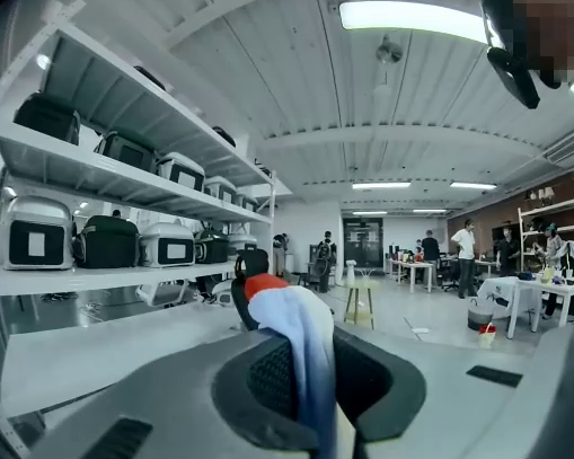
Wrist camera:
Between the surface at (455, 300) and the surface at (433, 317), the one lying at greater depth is the surface at (455, 300).
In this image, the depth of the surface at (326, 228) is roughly 16.1 feet.
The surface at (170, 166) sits 2.8 feet from the camera.
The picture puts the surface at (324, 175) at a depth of 11.9 feet.
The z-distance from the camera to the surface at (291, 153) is 9.5 feet.
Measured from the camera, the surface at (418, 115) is 5.4 feet away.
